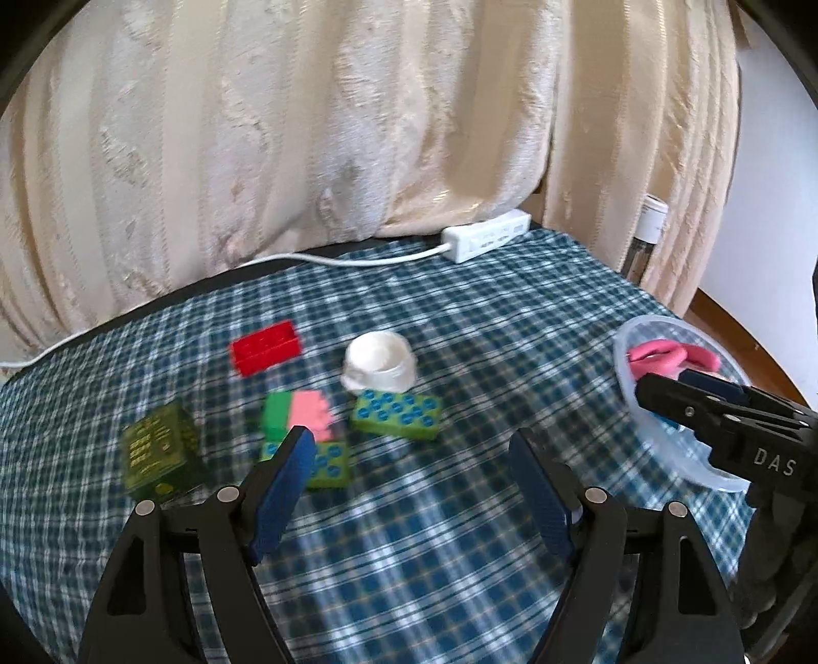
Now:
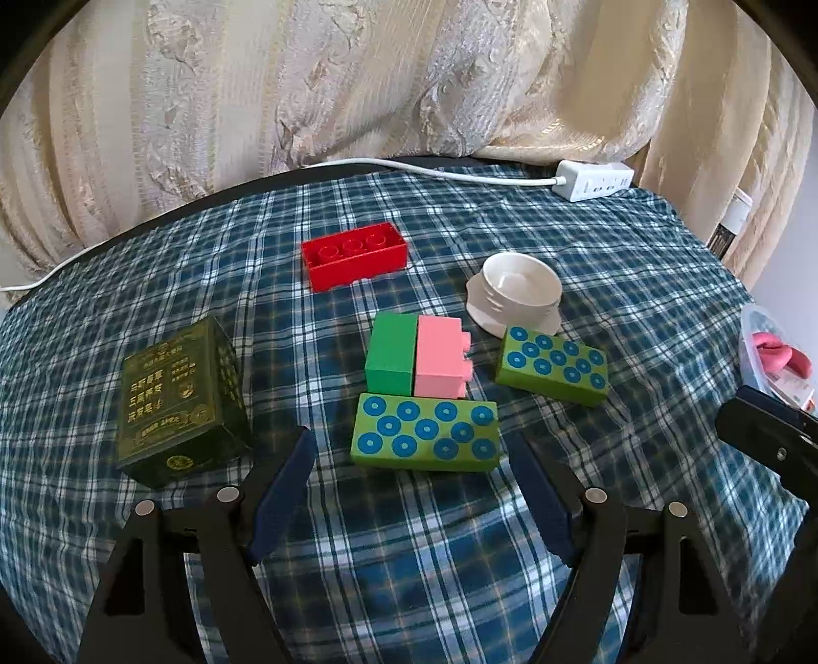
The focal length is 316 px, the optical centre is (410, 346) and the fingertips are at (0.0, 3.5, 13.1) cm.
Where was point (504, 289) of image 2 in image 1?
[362, 363]
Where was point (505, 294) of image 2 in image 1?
[362, 367]
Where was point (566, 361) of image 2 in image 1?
[403, 410]
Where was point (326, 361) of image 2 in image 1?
[250, 424]
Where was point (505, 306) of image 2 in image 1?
[364, 374]
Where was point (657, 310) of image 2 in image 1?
[522, 349]
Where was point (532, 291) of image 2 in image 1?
[384, 361]
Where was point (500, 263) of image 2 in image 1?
[361, 343]
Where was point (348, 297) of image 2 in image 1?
[264, 379]
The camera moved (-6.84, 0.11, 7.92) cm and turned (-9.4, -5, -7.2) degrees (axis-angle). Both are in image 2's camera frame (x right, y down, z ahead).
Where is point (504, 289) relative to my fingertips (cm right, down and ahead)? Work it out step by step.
In image 1: (362, 363)
Lens distortion: small
With the camera's turn undone = (362, 363) rotated by (9.4, 5, 7.2) degrees = (391, 307)
Shift in x = 391 − 504 = -113 px
Pixels from centre = 391 − 410 = -19 px
Depth = (focal length × move right − pixels from centre × move ahead) ÷ shift = (316 × (-6.84) − (-19) × 7.92) ÷ (-113) = (-2161.44 − (-150.48)) ÷ (-113) = -2010.96 ÷ (-113) = 17.8 cm
Right of the camera ≈ 5.5 cm
Down from the camera ≈ -3.3 cm
Offset = (right, down, depth) − fingertips = (5.5, -3.3, 17.8) − (0.0, 3.5, 13.1) = (5.5, -6.8, 4.7) cm
Between the fingers? no
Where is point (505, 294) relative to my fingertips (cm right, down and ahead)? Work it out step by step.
In image 1: (362, 367)
Lens distortion: small
With the camera's turn undone = (362, 367) rotated by (9.4, 5, 7.2) degrees = (391, 311)
Shift in x = 391 − 505 = -114 px
Pixels from centre = 391 − 410 = -19 px
Depth = (focal length × move right − pixels from centre × move ahead) ÷ shift = (316 × (-6.84) − (-19) × 7.92) ÷ (-114) = (-2161.44 − (-150.48)) ÷ (-114) = -2010.96 ÷ (-114) = 17.6 cm
Right of the camera ≈ 5.5 cm
Down from the camera ≈ -3.0 cm
Offset = (right, down, depth) − fingertips = (5.5, -3.0, 17.6) − (0.0, 3.5, 13.1) = (5.5, -6.5, 4.5) cm
Between the fingers? no
